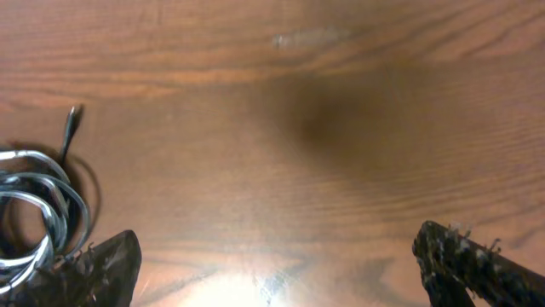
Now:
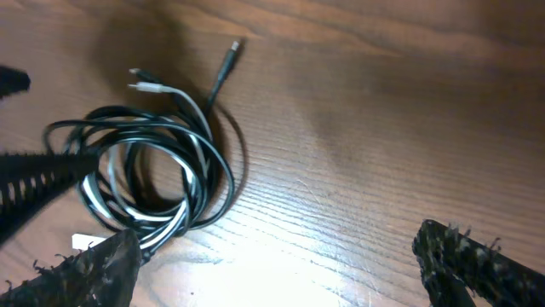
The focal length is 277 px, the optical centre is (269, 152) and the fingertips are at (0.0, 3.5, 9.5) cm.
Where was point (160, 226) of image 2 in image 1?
[25, 266]
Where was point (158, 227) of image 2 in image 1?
[24, 267]
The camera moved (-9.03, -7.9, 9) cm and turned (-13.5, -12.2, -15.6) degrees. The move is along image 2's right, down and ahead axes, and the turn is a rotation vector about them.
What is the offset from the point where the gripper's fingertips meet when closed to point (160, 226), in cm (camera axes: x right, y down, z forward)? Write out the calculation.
In image 1: (25, 266)
Lens distortion: small
Without the rotation = (25, 266) rotated by (13.5, 12.2, 15.6) degrees = (111, 136)
Parallax in y = 136 - 226 = -90 px
Pixels from centre = 136 - 152 = -16 px
Depth = (focal length * move down - pixels from centre * move ahead) / parallax = (277 * (-7.9) - (-16) * 9) / (-90) = (-2188.3 - (-144)) / (-90) = -2044.3 / (-90) = 22.7 cm
Right of the camera = (x - centre x) * depth / focal length = (160 - 269) * 22.7 / 277 = -8.9 cm
Down from the camera = (y - centre y) * depth / focal length = (226 - 152) * 22.7 / 277 = 6.1 cm
Offset = (right, down, depth) - fingertips = (-8.9, 6.1, 22.7) - (0.0, 3.5, 9.5) = (-8.9, 2.6, 13.2) cm
Would the fingertips close on that exact spot? no
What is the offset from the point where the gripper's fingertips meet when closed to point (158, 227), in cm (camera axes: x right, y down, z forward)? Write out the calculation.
In image 1: (24, 267)
Lens distortion: small
Without the rotation = (24, 267) rotated by (13.5, 12.2, 15.6) degrees = (111, 137)
Parallax in y = 137 - 227 = -90 px
Pixels from centre = 137 - 152 = -15 px
Depth = (focal length * move down - pixels from centre * move ahead) / parallax = (277 * (-7.9) - (-15) * 9) / (-90) = (-2188.3 - (-135)) / (-90) = -2053.3 / (-90) = 22.8 cm
Right of the camera = (x - centre x) * depth / focal length = (158 - 269) * 22.8 / 277 = -9.1 cm
Down from the camera = (y - centre y) * depth / focal length = (227 - 152) * 22.8 / 277 = 6.2 cm
Offset = (right, down, depth) - fingertips = (-9.1, 6.2, 22.8) - (0.0, 3.5, 9.5) = (-9.1, 2.7, 13.3) cm
Would the fingertips close on that exact spot? no
